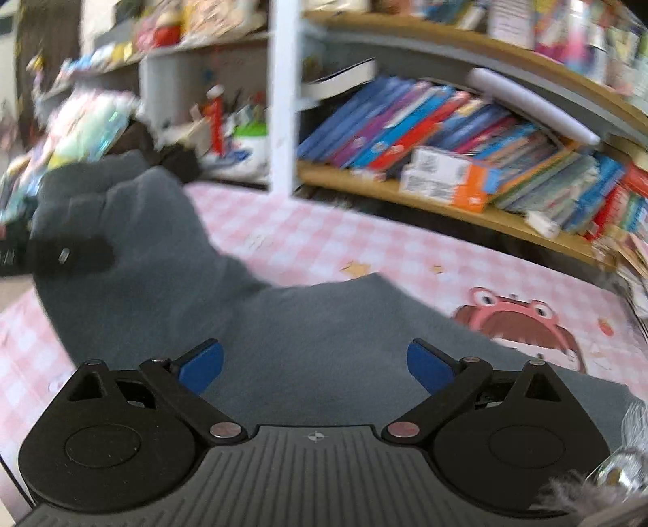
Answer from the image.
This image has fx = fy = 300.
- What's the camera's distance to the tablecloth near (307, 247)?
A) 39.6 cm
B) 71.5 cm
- A
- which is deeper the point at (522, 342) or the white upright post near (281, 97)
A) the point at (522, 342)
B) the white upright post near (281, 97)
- B
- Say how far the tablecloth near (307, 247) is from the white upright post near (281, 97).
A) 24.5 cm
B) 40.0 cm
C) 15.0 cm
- A
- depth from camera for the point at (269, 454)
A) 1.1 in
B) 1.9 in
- B
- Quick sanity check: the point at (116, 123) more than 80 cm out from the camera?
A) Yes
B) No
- B
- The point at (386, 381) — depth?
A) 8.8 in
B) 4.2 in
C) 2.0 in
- A
